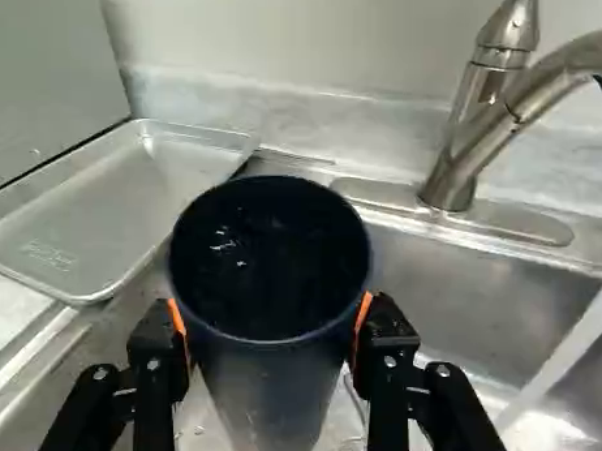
Between the sink near (491, 295) and pixel (44, 235), which is at greater depth?
sink near (491, 295)
Say the depth of pixel (558, 87). Measure in meters. Just the number.
0.209
Looking at this photo, what's the depth of the tray near (94, 217)? Measure in meters. Just the number.
0.346
How far back from the lens is pixel (347, 150)? Measure in meters. Just the number.
0.461
Tell me how far into the scene the faucet near (472, 151) sits, measured from the camera. Measure in meters. Just the number.
0.304
